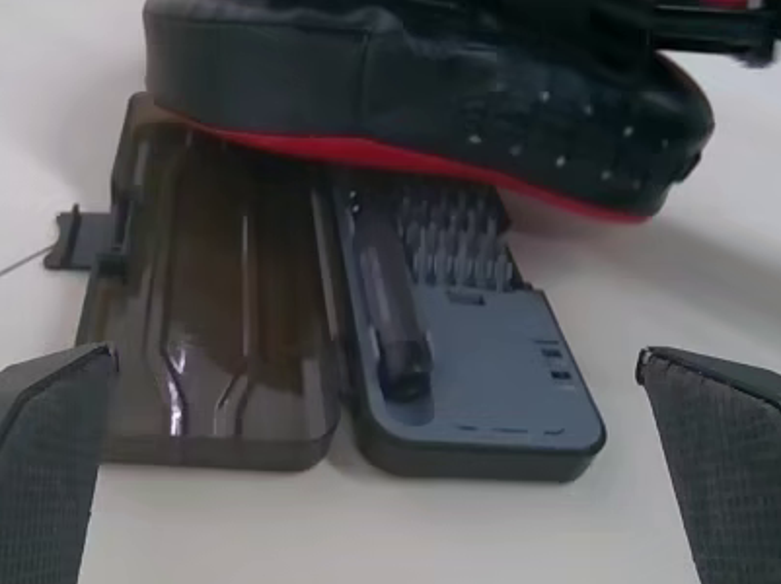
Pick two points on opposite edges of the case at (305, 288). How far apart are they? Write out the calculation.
Real span ≈ 16.4 cm
Opposite edges: (89, 277), (546, 301)
Apparent span = √((546 - 89)² + (301 - 277)²) = 458 px
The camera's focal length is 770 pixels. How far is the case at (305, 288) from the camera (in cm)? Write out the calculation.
Distance from the camera = focal length × real span / apparent span = 770 × 16.4 / 458 = 27.6 cm
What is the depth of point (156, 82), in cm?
31.1
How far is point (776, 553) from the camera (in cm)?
7.3
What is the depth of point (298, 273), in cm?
28.2
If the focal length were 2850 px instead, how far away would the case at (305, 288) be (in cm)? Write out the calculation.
Distance from the camera = focal length × real span / apparent span = 2850 × 16.4 / 458 = 102.1 cm
